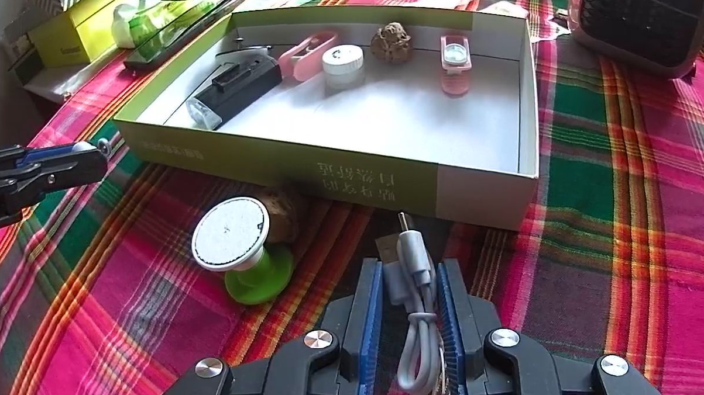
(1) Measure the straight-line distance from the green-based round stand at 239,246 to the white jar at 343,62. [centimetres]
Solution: 13.8 centimetres
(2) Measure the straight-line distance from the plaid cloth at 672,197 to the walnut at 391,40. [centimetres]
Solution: 19.6 centimetres
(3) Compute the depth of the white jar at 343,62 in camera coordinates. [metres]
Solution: 0.214 metres
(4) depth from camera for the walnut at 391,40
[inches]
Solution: 8.8 inches
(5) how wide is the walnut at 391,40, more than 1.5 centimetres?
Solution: yep
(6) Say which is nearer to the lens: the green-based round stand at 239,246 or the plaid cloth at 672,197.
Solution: the green-based round stand
